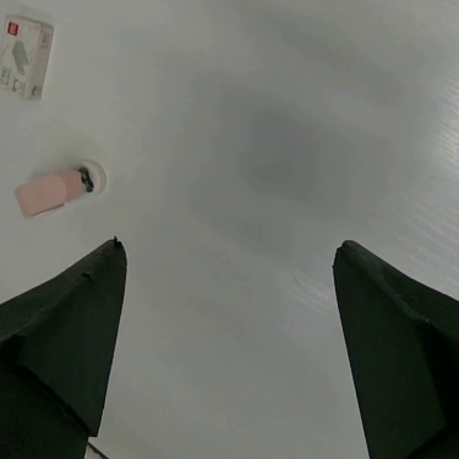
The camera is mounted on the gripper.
Say the whitish eraser at x=27, y=36 is blown rightward. Does it drift toward the edge or the middle of the image?
Answer:
the middle
Taking image rows numbered from the top, is the row of the pink eraser at x=52, y=191 minus the row of the whitish eraser at x=27, y=36 positive or negative?
Answer:
positive
Does dragging the pink eraser at x=52, y=191 rightward take it away from the middle of the image?
Answer:
no
If grasping right here misses the whitish eraser at x=27, y=36, should the retry be further to the right or left in the camera view?
Answer:
left
If the camera swivels sideways, in which direction, right or left, is the pink eraser at x=52, y=191 lost before it is ever centred?
Answer:
right
